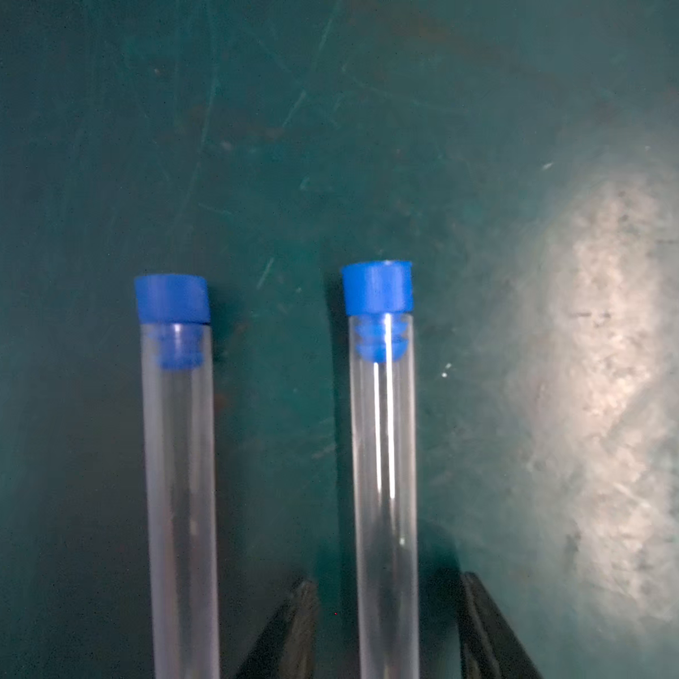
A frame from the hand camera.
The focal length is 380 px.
Vertically, in the tool's frame, how far is it from the tool tip's line to the blue stopper at (377, 294) in cm? up: 6.4
What's the forward offset of the blue stopper at (377, 294) from the fingertips along the tool axis in cm? 1.9
